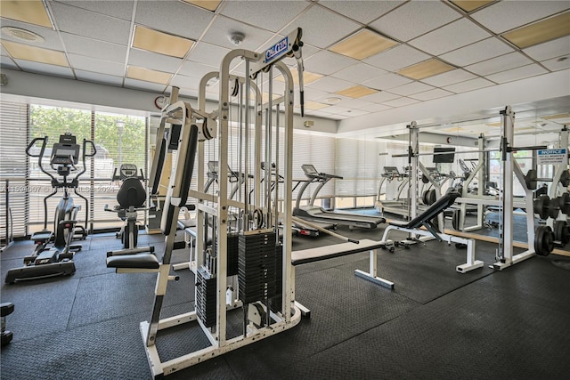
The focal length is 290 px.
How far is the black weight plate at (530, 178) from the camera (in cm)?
416.8
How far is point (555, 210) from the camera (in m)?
3.95
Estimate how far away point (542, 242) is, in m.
3.61
